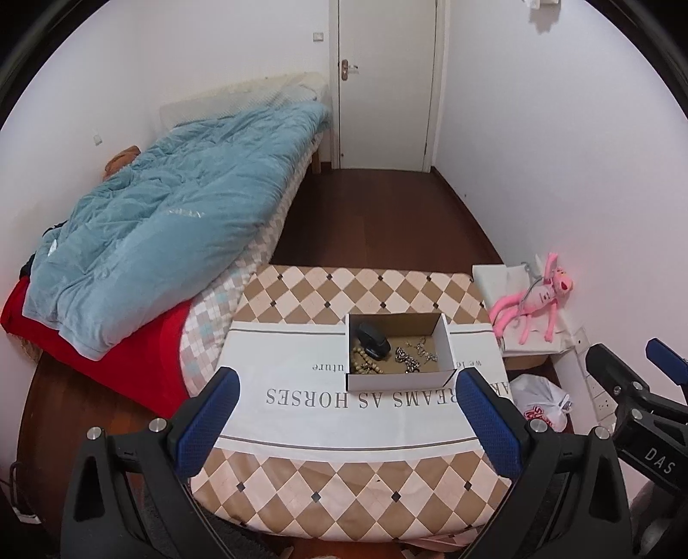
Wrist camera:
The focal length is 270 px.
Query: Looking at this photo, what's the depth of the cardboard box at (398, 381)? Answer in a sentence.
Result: I'd say 40.6 centimeters.
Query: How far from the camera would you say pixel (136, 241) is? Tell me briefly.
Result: About 44.4 centimeters from the camera.
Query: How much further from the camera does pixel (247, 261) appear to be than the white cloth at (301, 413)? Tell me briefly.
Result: Looks like 26.5 centimeters.
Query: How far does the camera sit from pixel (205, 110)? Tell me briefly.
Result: Looks like 162.4 centimeters.
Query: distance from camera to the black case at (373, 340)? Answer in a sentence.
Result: That's 45.8 centimeters.
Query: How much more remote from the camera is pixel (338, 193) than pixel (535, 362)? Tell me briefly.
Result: Just about 110.4 centimeters.
